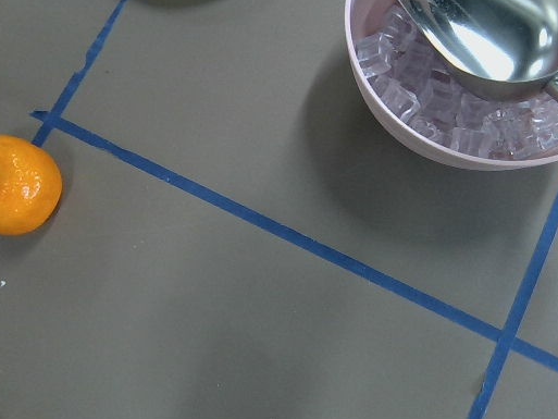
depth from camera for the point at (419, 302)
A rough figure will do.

Roughly 38 cm.

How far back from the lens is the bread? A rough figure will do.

I don't see any bread in this image.

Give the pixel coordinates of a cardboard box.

I can't see the cardboard box here.

